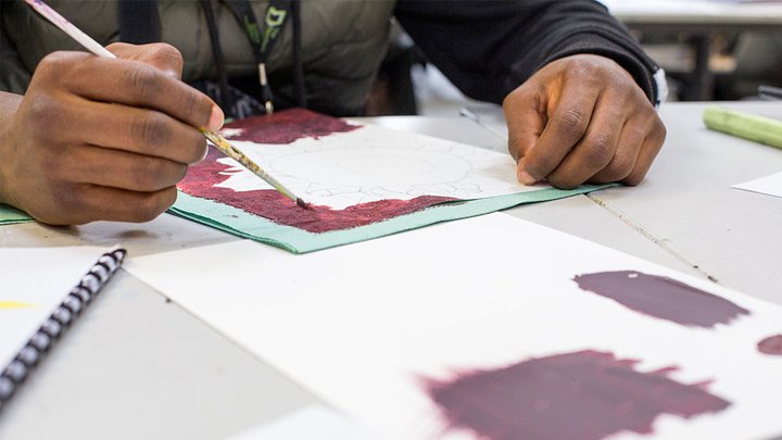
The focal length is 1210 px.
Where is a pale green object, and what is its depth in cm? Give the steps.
Pixel: (351, 236)
Opposite edges: (172, 213), (615, 184)
Apparent span = sqrt((615 - 172)^2 + (213 - 184)^2) = 444 px
True span ≈ 24.4 cm
Distance = focal length * true span / apparent span = 1210 * 24.4 / 444 = 66.5 cm
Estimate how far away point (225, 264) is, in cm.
61.0
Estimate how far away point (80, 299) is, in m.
0.56
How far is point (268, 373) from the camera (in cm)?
51.9
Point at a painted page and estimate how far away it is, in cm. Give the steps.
Pixel: (347, 180)
Opposite edges: (180, 184), (601, 187)
Apparent span = sqrt((601 - 180)^2 + (187 - 184)^2) = 421 px
True span ≈ 25.8 cm
Distance = focal length * true span / apparent span = 1210 * 25.8 / 421 = 74.2 cm
